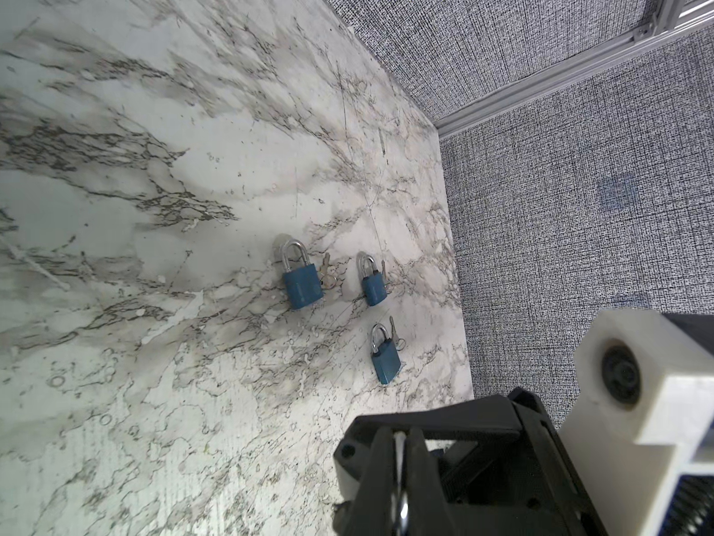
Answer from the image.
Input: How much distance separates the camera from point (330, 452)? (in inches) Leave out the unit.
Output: 12.2
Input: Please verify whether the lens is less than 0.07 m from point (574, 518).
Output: nope
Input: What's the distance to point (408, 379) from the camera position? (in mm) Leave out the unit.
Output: 450
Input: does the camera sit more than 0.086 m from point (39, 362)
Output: yep
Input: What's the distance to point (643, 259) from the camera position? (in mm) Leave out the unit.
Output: 534
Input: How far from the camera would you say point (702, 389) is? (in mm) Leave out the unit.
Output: 69
